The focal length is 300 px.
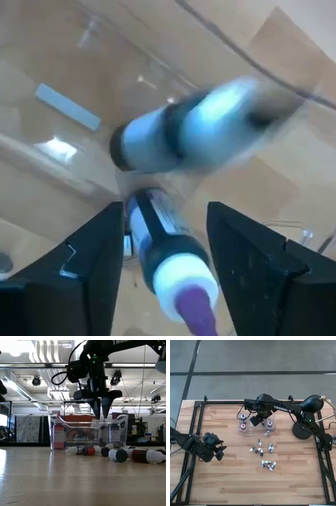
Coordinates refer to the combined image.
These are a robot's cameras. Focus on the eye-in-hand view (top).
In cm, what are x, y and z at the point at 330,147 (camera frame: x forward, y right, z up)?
(25.1, 12.8, 1.6)

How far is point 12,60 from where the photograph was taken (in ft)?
0.577

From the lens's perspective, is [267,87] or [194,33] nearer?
[194,33]

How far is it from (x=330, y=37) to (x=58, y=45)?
186 mm

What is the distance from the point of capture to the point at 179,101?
20.9 cm

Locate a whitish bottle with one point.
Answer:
(205,126)

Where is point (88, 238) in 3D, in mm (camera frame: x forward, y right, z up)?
(76, -20, -18)

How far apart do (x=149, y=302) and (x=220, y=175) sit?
121 mm

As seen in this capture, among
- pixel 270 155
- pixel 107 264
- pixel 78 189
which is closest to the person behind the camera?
pixel 107 264

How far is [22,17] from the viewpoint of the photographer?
171 mm

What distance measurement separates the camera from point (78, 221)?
21.7cm

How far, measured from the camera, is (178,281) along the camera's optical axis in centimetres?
12.9

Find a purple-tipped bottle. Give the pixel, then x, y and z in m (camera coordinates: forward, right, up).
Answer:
(167, 271), at (0.134, 0.000, -0.045)

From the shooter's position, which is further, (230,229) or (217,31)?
(217,31)

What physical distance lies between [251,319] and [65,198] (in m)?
0.163

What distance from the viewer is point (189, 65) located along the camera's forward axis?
20.4 centimetres

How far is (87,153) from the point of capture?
8.02 inches

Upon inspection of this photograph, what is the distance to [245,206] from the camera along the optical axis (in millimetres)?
248

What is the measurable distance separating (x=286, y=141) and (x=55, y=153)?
171 millimetres
